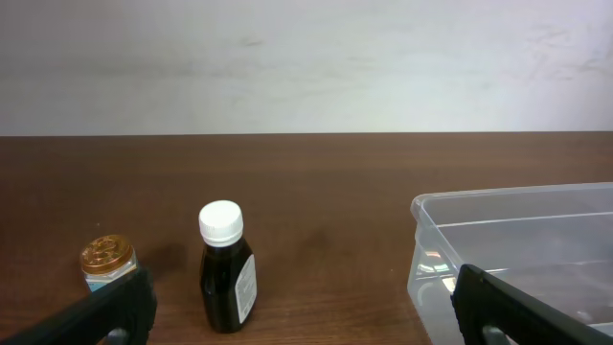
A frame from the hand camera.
Taking x as the pixel column, increasing rightward, which object would argmin over x return: the white cap located at <221, 223> or the small gold-lidded jar located at <105, 261>? Format: JSON
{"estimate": "the small gold-lidded jar"}
Looking from the camera, where would a wedge on the white cap located at <221, 223> stop it from drifting sideways into the small gold-lidded jar located at <105, 261>, right or left? Format: JSON
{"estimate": "left"}
